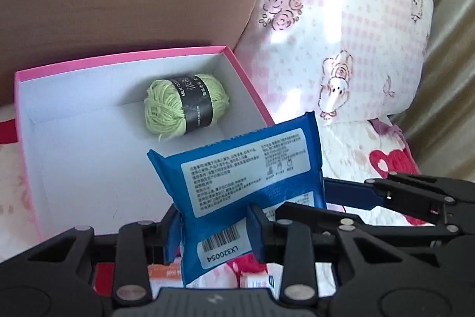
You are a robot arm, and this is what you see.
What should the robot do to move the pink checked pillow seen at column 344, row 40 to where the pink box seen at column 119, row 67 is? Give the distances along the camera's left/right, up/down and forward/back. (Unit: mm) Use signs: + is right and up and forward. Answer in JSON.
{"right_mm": -362, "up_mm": -101, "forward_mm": -147}
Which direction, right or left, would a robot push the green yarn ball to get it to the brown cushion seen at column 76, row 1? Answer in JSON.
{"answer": "left"}
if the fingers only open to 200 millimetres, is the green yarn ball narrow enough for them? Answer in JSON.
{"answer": true}
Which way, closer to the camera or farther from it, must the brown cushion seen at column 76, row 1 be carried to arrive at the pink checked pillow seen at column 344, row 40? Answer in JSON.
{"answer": "farther"}
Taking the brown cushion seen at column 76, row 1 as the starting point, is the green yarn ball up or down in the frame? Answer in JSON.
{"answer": "down"}
